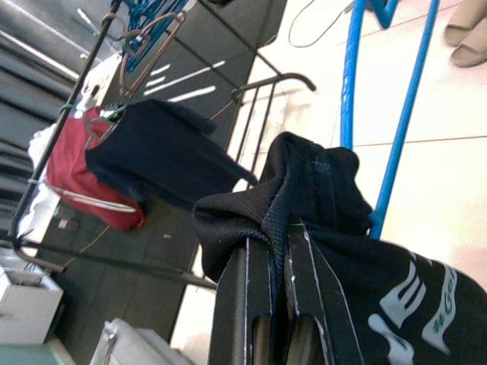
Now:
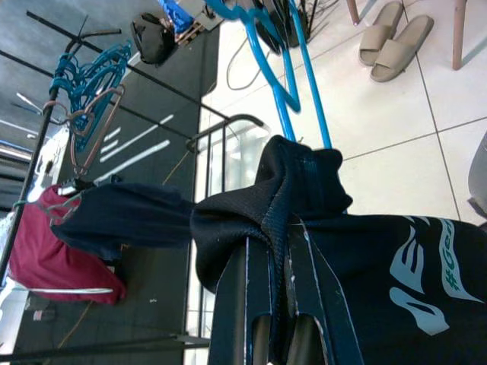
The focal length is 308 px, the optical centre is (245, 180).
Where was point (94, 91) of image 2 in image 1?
[155, 13]
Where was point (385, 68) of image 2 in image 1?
[470, 52]
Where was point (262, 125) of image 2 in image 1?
[314, 89]
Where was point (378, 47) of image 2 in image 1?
[470, 25]
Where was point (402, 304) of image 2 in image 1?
on the gripper
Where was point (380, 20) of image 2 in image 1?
out of view
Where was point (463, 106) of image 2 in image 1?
out of view
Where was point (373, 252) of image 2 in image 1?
on the gripper
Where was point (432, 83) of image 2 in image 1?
out of view
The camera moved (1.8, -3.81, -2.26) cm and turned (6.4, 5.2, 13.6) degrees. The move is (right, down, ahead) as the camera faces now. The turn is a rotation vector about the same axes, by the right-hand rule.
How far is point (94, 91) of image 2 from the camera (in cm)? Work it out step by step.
Match in image 1: (155, 13)
Lens distortion: small
Corrected for the turn = (155, 13) rotated by (-6.4, -5.2, -13.6) degrees = (96, 78)
Shift in y = 78 - 91 = -13 px
Pixels from centre = 78 - 180 = -102 px
Depth = (focal length * move down - pixels from centre * move ahead) / shift = (308 * (-3.81) - (-102) * (-2.26)) / (-13) = (-1173.48 - 230.52) / (-13) = -1404 / (-13) = 108.0 cm
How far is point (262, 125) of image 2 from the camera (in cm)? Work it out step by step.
Match in image 1: (314, 89)
Lens distortion: small
Corrected for the turn = (314, 89) rotated by (-6.4, -5.2, -13.6) degrees = (266, 116)
Shift in y = 116 - 125 = -9 px, too small to triangulate
Depth by eye ~ 148.9 cm
